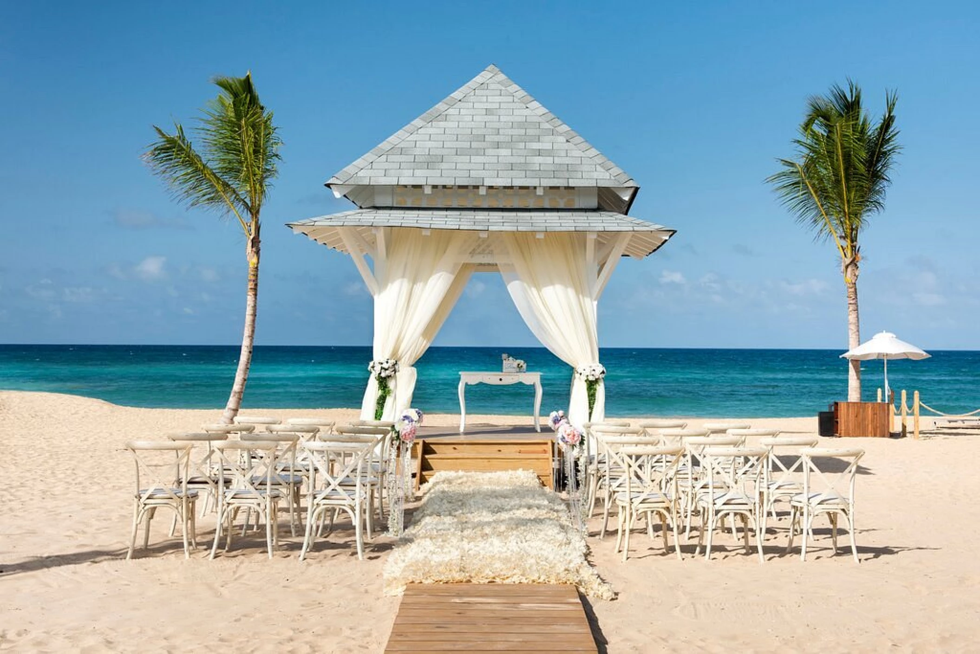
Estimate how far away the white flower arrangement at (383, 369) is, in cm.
926.6
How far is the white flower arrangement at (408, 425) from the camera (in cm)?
864.1
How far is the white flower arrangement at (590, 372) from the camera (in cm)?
928.1
